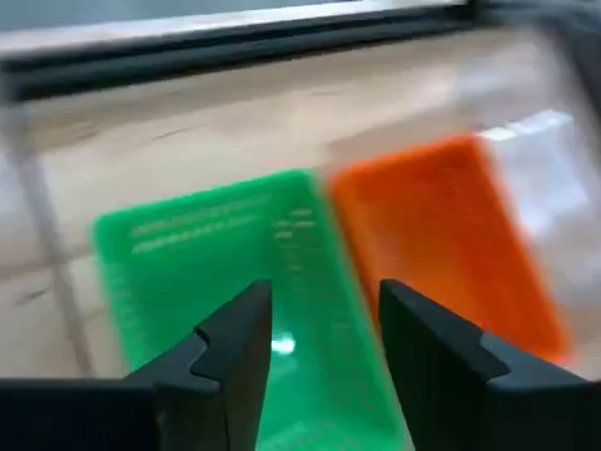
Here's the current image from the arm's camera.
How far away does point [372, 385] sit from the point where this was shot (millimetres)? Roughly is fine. ~217mm
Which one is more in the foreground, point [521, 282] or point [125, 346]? point [125, 346]
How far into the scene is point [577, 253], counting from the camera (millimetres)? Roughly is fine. ~366mm
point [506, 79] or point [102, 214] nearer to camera point [102, 214]
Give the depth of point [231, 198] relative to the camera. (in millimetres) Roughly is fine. ~222mm
